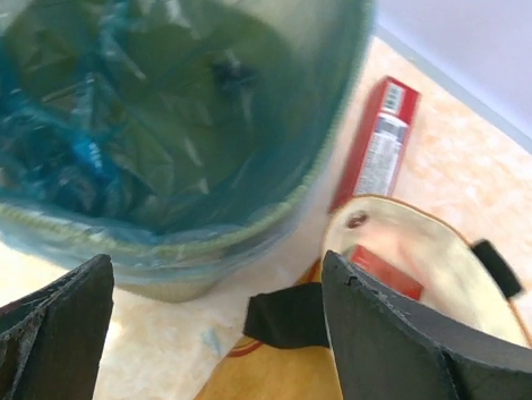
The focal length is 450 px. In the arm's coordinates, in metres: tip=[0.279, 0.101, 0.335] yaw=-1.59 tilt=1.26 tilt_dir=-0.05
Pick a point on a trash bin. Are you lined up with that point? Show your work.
Trash bin: at (133, 100)
Spot straight below the gripper: (185, 344)
Gap right in the picture ≈ -0.061 m
Gap up in the picture ≈ 0.199 m
Picture right, in the arm's axes = (cos(yaw), sin(yaw)) = (cos(-1.59), sin(-1.59)) = (-0.019, -1.000)
Picture up, in the arm's axes = (-sin(yaw), cos(yaw)) = (1.000, -0.019)
Move = gap right · picture right + gap up · picture up = -0.061 · (-0.019, -1.000) + 0.199 · (1.000, -0.019) = (0.200, 0.057) m
New position = tip + move = (0.279, 0.101) + (0.200, 0.057) = (0.479, 0.158) m
Distance to move = √(0.200² + 0.057²) = 0.208 m
Lined up (within 0.02 m)? 0.208 ≥ 0.02, so no
